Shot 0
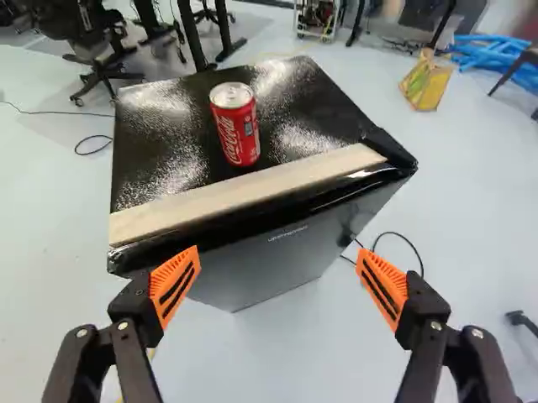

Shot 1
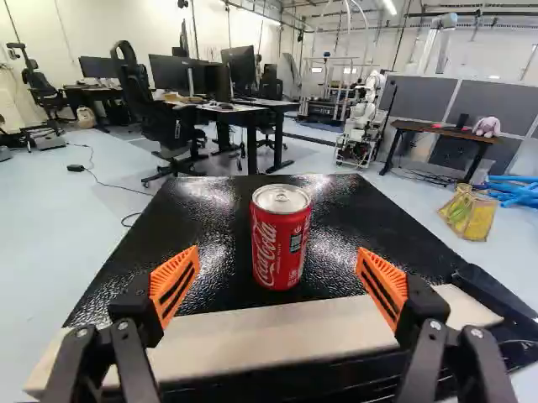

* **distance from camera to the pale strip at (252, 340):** 181 millimetres
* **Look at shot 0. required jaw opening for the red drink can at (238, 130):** 55 millimetres
